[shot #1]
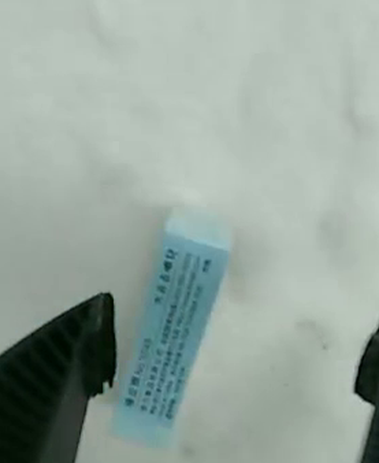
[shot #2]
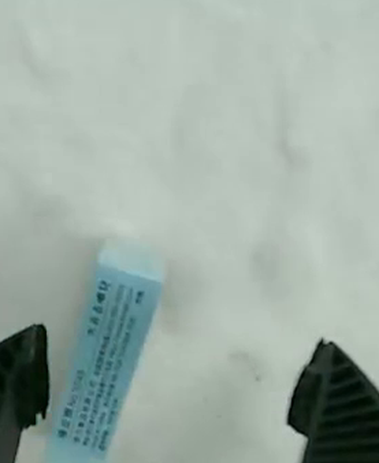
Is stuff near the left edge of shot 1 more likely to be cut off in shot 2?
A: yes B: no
A
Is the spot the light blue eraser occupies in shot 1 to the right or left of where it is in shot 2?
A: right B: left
A
